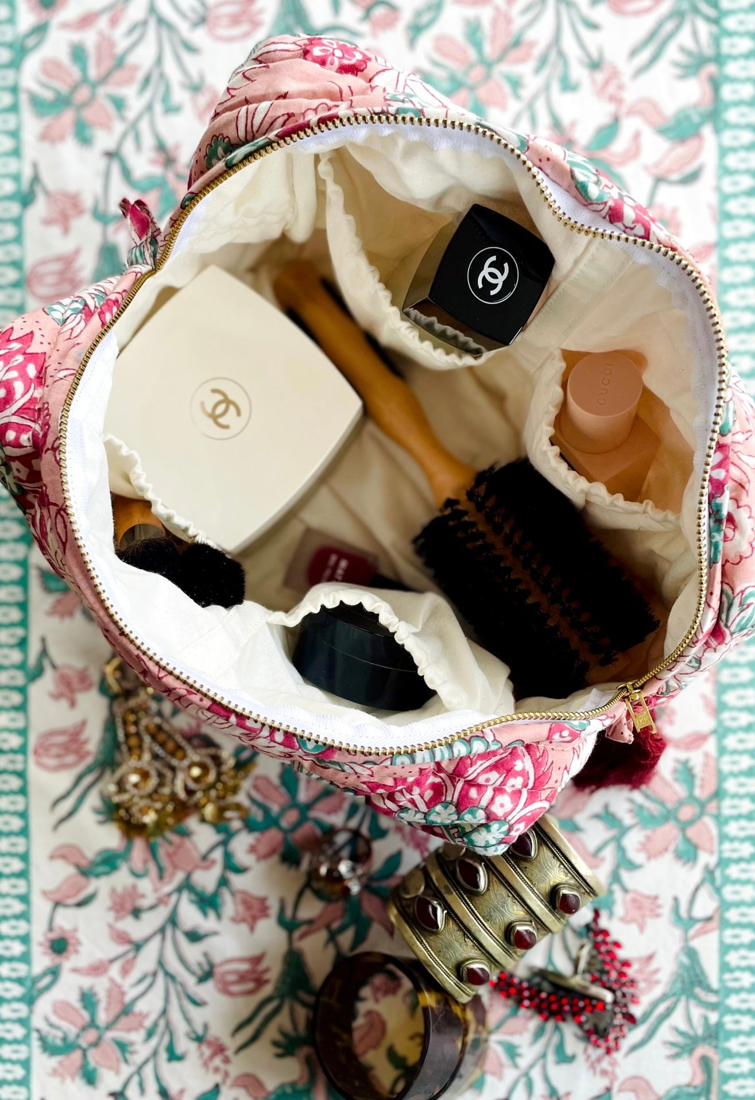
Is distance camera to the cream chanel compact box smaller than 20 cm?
no
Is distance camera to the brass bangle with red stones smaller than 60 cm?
yes
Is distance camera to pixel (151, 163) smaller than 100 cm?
yes
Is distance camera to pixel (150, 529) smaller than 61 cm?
yes
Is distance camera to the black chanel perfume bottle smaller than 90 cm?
yes
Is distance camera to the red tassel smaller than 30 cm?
no
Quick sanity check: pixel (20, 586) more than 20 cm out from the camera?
yes
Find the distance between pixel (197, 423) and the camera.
47.9 cm
